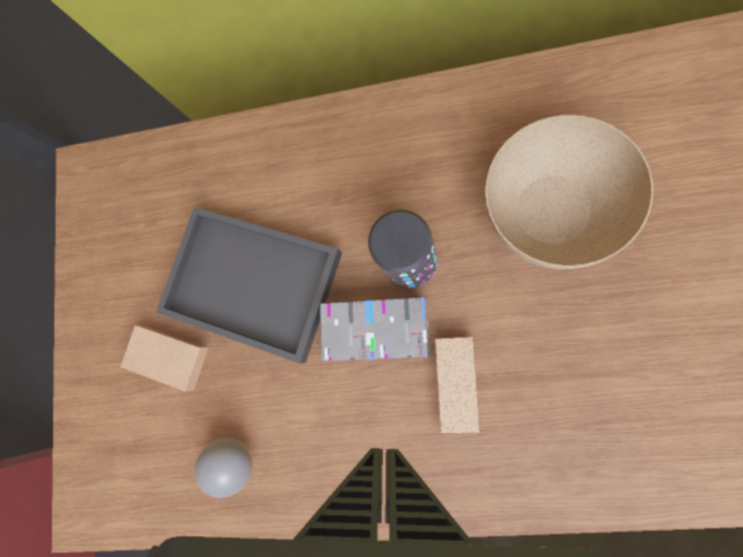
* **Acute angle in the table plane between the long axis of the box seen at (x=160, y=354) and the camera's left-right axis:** 17°
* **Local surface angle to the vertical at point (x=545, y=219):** 90°
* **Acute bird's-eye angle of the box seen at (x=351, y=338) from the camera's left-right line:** 3°
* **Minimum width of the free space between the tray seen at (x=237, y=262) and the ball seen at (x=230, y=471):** 0.111 metres
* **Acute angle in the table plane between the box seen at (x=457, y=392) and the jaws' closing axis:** 87°
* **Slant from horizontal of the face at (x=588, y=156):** 51°
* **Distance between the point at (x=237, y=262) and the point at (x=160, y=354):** 0.154 metres
